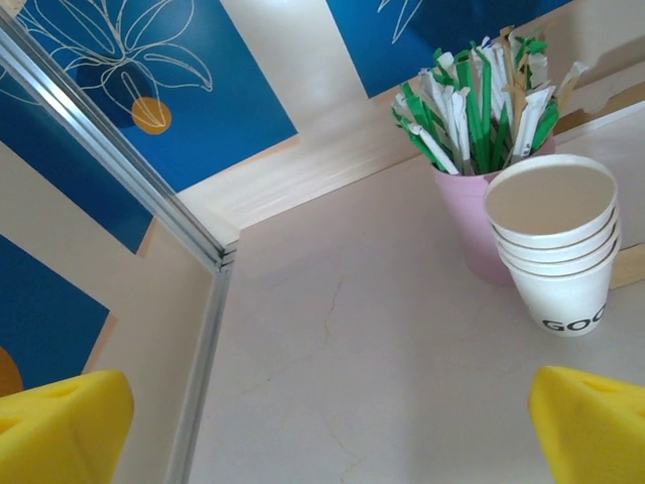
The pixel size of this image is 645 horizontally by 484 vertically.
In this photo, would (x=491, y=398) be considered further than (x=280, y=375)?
No

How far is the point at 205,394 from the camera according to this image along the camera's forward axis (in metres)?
0.538

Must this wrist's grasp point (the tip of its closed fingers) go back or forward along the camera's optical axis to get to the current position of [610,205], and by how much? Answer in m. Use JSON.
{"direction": "forward", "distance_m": 0.164}

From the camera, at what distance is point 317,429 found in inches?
16.54

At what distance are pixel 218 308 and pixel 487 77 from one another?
0.529 m

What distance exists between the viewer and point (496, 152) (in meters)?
0.391

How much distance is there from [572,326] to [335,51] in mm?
453

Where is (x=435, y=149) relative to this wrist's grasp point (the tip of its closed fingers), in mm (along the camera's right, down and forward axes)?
(95, -114, 247)

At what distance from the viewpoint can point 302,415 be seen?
1.439 ft

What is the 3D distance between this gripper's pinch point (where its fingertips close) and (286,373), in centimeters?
41.8

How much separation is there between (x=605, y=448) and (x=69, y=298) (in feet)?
1.810

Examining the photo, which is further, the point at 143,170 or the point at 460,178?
the point at 143,170

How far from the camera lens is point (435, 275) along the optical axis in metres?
0.484

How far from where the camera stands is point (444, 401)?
1.240 feet

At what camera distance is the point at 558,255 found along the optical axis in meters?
0.275

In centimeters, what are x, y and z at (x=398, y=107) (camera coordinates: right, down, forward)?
(7.0, -12.5, 36.8)

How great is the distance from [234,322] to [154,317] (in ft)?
0.406

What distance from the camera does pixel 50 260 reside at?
48.2cm

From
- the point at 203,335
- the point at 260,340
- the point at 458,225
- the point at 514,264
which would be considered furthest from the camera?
the point at 203,335

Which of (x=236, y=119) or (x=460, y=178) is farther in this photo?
(x=236, y=119)

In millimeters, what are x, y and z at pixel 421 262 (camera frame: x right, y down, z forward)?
(126, 27, 508)

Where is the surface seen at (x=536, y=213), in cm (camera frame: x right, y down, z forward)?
(15.3, -2.0, 28.2)

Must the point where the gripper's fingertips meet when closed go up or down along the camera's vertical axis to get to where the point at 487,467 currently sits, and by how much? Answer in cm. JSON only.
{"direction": "down", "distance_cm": 15.3}

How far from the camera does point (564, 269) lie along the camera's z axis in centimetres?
28.5

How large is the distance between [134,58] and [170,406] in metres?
0.500

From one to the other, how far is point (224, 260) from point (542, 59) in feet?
1.992

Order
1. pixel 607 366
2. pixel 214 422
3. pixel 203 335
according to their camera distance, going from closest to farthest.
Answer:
pixel 607 366, pixel 214 422, pixel 203 335
